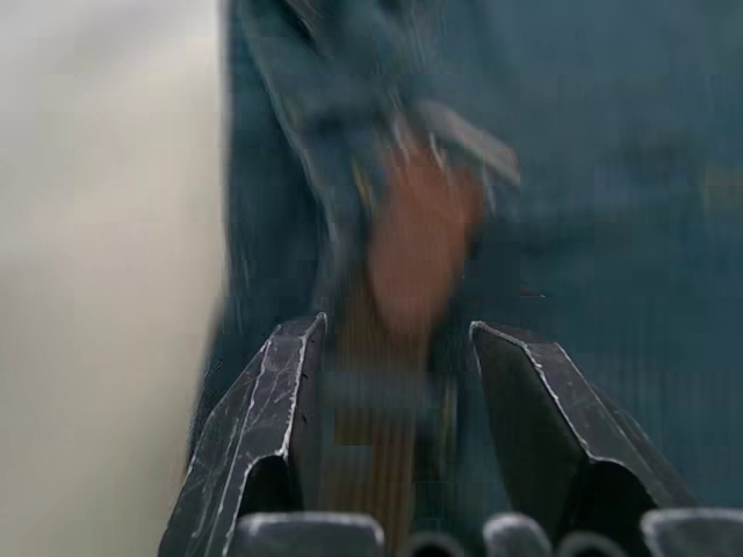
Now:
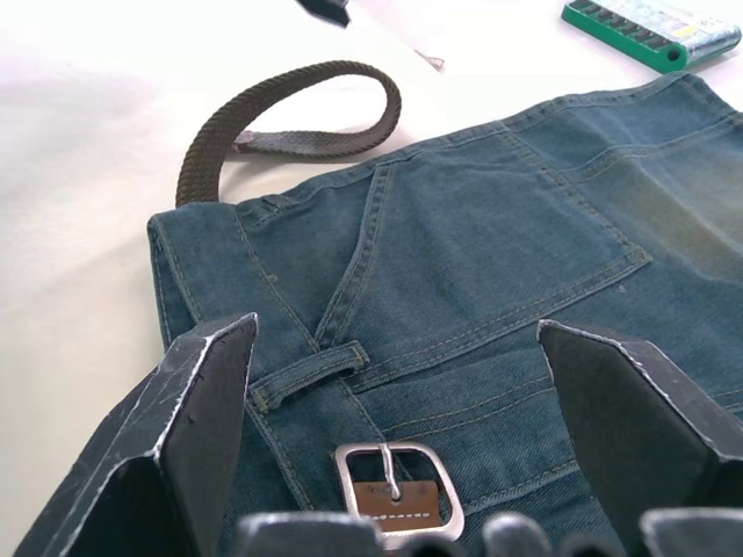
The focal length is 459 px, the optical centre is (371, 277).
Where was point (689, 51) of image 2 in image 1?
out of view
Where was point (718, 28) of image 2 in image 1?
out of view
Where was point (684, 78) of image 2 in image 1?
out of view
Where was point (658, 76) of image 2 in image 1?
out of view
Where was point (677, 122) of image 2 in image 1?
out of view
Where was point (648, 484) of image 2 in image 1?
on the gripper
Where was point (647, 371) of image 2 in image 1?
on the gripper
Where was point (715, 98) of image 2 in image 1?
out of view
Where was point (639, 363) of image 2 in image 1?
on the gripper
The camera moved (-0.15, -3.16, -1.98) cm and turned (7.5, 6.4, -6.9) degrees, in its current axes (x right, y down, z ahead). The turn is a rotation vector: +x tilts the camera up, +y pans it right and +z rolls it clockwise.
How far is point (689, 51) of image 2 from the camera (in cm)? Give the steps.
Match in image 1: out of view, so can't triangulate
Depth ≈ 40.4 cm
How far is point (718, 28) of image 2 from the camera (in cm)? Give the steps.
Match in image 1: out of view, so can't triangulate
Depth ≈ 43.7 cm
